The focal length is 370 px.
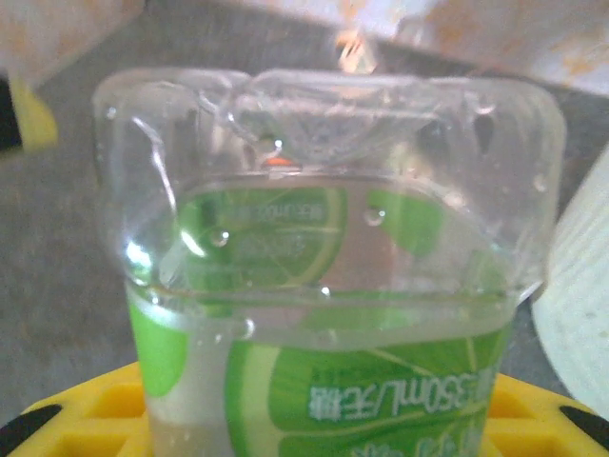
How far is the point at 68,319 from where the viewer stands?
0.334m

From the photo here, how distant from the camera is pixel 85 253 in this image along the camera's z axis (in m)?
0.371

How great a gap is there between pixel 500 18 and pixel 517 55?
0.046m

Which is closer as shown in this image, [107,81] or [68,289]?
[68,289]

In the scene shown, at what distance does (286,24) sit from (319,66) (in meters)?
0.120

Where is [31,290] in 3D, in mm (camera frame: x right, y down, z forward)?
(-268, 63, 356)

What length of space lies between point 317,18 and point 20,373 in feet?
1.797

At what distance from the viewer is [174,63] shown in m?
0.529

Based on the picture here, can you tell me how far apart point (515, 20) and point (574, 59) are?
74 mm

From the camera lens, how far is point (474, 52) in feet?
1.449

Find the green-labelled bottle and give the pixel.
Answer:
(323, 287)

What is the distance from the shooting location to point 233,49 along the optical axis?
0.527m

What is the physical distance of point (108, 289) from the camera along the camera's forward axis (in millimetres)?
345

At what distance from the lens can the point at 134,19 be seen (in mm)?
616

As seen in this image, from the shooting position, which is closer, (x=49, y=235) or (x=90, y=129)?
(x=49, y=235)

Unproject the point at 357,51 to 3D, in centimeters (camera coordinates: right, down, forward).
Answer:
(5.1, -18.2, 38.8)

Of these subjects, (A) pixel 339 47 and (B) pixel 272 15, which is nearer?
(A) pixel 339 47

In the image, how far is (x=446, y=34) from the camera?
1.464 ft
